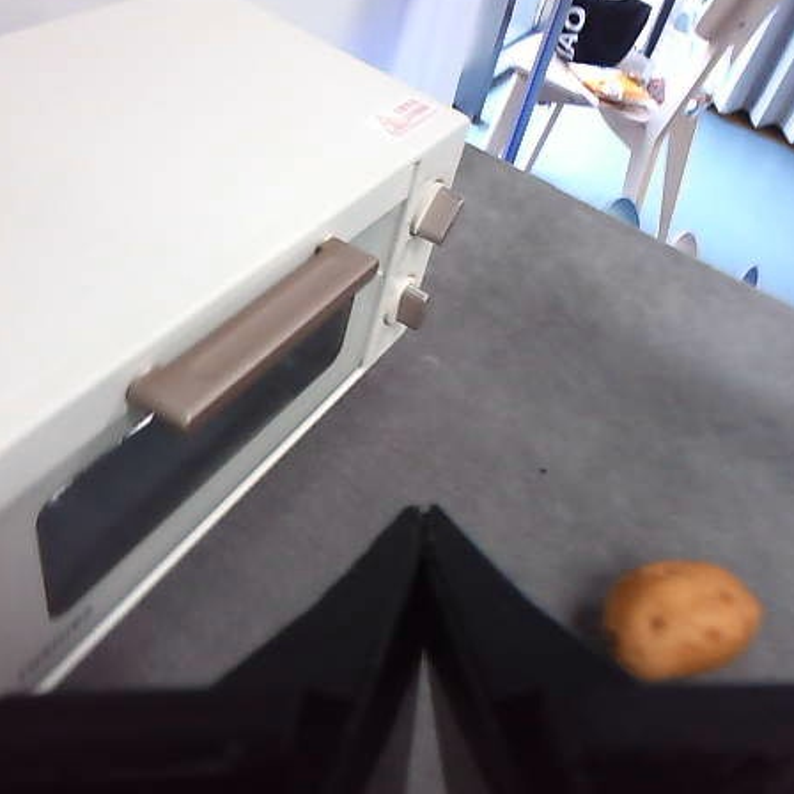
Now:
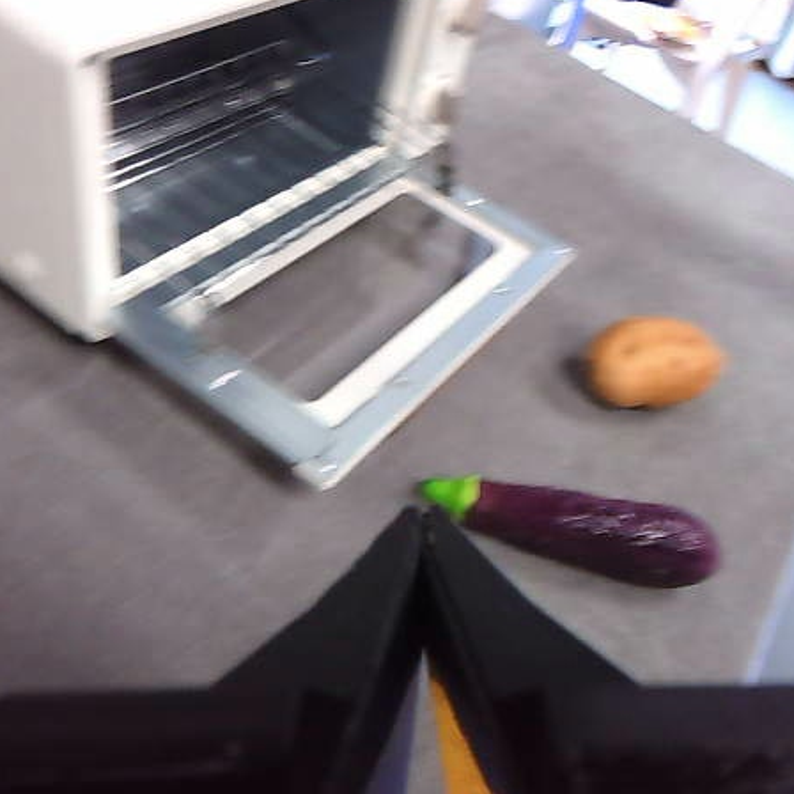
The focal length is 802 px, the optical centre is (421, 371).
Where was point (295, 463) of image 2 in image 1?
out of view
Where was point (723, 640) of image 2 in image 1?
out of view
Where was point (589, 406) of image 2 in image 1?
hidden
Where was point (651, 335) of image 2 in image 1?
[680, 600]
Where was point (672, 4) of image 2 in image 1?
[617, 64]
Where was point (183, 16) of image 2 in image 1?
[81, 380]
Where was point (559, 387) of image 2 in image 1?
hidden
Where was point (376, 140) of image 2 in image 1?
[335, 353]
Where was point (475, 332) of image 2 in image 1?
hidden
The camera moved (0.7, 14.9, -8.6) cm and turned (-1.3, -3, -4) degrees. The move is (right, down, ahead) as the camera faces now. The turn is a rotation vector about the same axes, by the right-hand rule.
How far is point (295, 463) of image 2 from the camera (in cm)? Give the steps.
In image 1: out of view, so can't triangulate
Depth ≈ 40.7 cm
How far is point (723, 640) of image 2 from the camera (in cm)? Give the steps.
In image 1: out of view, so can't triangulate
Depth ≈ 45.6 cm
